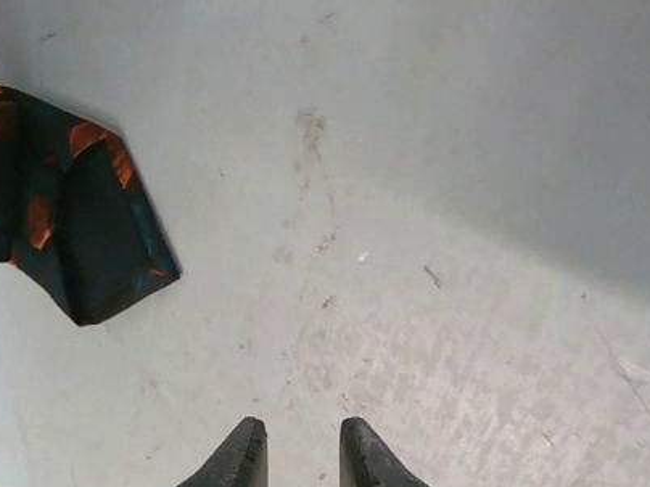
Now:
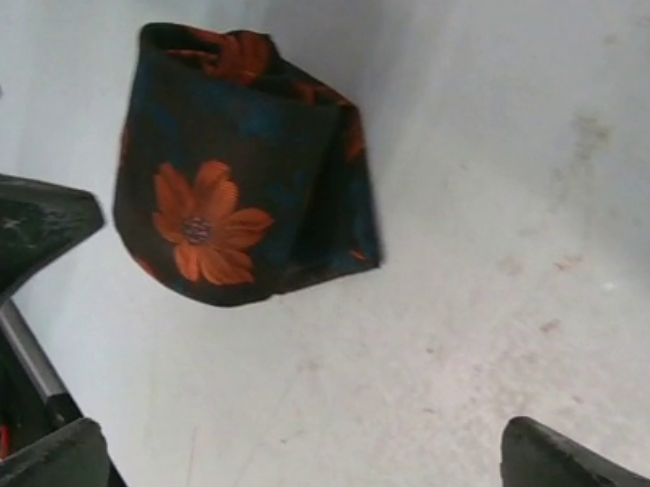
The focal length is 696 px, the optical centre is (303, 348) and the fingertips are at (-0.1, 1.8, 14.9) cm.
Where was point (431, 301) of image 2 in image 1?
[230, 301]
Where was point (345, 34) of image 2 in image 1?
[95, 73]
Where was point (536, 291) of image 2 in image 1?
[309, 274]
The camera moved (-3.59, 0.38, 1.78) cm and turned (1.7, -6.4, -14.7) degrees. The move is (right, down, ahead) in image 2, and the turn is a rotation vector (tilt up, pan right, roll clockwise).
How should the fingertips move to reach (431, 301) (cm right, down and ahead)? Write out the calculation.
Same point in image 1: (230, 301)
Lens distortion: small
With the camera's turn undone = (230, 301) rotated by (-1.7, 6.4, 14.7) degrees = (319, 315)
Parallax in x = 319 - 431 = -112 px
Pixels from centre = 319 - 303 = 16 px
Depth = (focal length * move right - pixels from centre * move ahead) / parallax = (696 * (-3.59) - 16 * 1.78) / (-112) = (-2498.64 - 28.48) / (-112) = -2527.12 / (-112) = 22.6 cm
Right of the camera = (x - centre x) * depth / focal length = (431 - 303) * 22.6 / 696 = 4.2 cm
Down from the camera = (y - centre y) * depth / focal length = (301 - 348) * 22.6 / 696 = -1.5 cm
From the fingertips = (right, down, depth) - fingertips = (4.2, -1.5, 22.6) - (-0.1, 1.8, 14.9) = (4.3, -3.3, 7.7) cm
If I closed now, would that point be between the fingertips? no
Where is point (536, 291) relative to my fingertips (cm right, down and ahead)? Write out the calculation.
Same point in image 1: (309, 274)
Lens distortion: small
With the camera's turn undone = (309, 274) rotated by (-1.7, 6.4, 14.7) degrees = (402, 308)
Parallax in x = 402 - 536 = -134 px
Pixels from centre = 402 - 303 = 99 px
Depth = (focal length * move right - pixels from centre * move ahead) / parallax = (696 * (-3.59) - 99 * 1.78) / (-134) = (-2498.64 - 176.22) / (-134) = -2674.86 / (-134) = 20.0 cm
Right of the camera = (x - centre x) * depth / focal length = (536 - 303) * 20.0 / 696 = 6.7 cm
Down from the camera = (y - centre y) * depth / focal length = (291 - 348) * 20.0 / 696 = -1.6 cm
From the fingertips = (right, down, depth) - fingertips = (6.7, -1.6, 20.0) - (-0.1, 1.8, 14.9) = (6.8, -3.4, 5.1) cm
If I closed now, would that point be between the fingertips? no
